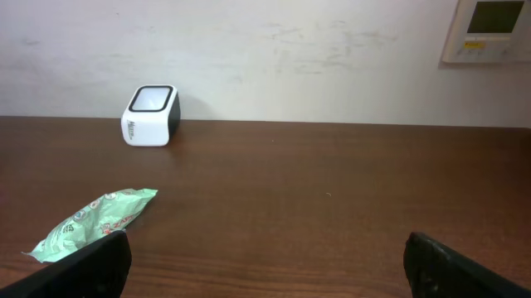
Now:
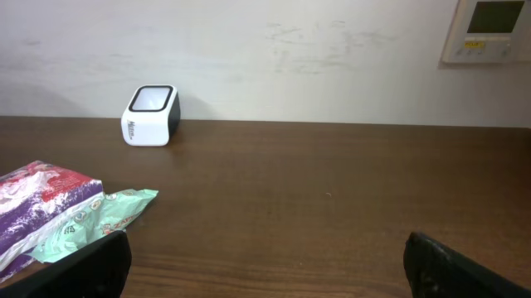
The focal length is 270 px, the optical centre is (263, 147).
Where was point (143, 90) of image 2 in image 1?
[143, 90]
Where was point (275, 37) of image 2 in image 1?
[275, 37]
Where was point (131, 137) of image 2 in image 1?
[131, 137]
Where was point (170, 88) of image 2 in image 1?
[170, 88]
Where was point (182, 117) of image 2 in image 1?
[182, 117]
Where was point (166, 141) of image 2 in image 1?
[166, 142]
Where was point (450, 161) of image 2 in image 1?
[450, 162]
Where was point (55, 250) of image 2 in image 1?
[54, 249]
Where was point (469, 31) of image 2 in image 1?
[469, 31]
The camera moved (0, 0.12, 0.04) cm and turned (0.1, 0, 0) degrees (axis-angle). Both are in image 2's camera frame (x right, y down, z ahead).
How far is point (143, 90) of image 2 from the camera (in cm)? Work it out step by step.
Same point in image 1: (143, 90)
Lens distortion: small
Corrected for the turn = (143, 90) rotated by (-0.1, 0, 0) degrees = (143, 90)
Shift in x = 143 − 143 = 0 px, too small to triangulate
Depth ≈ 56.1 cm
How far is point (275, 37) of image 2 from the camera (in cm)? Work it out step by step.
Same point in image 1: (275, 37)
Lens distortion: small
Corrected for the turn = (275, 37) rotated by (-0.1, 0, 0) degrees = (275, 38)
Shift in y = 38 − 37 = 1 px, too small to triangulate
Depth ≈ 54.9 cm
